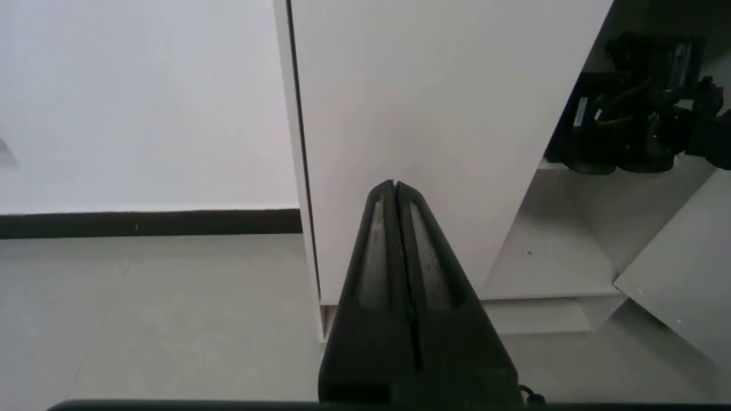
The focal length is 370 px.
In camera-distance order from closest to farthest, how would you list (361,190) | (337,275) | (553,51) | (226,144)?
(553,51) < (361,190) < (337,275) < (226,144)

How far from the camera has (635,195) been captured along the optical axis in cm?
46.6

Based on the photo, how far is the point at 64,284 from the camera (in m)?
0.580

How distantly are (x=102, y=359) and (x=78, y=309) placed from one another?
0.097 metres

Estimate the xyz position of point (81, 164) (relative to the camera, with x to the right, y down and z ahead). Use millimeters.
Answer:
(-415, -63, 545)

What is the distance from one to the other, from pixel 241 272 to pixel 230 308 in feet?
0.203

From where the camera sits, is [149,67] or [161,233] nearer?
[149,67]

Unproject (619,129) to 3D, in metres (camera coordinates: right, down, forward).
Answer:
(0.230, -0.070, 0.327)

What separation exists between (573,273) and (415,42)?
1.379ft

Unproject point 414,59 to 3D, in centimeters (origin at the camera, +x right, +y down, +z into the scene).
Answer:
(3.4, -9.8, 24.5)

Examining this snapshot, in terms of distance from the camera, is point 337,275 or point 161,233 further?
point 161,233

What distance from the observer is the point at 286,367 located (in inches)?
20.23

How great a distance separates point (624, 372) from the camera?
0.540 meters

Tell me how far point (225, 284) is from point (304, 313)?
0.136 m

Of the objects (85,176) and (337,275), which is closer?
(337,275)

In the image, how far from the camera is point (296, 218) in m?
0.626

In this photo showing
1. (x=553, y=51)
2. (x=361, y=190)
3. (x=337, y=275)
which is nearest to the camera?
(x=553, y=51)

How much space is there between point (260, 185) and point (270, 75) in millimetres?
178

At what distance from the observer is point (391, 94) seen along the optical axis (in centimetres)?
26.1

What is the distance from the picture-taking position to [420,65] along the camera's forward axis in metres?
0.249

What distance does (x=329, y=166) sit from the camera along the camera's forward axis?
0.986 ft

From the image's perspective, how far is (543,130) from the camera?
0.290 m

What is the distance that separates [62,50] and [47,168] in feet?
0.644
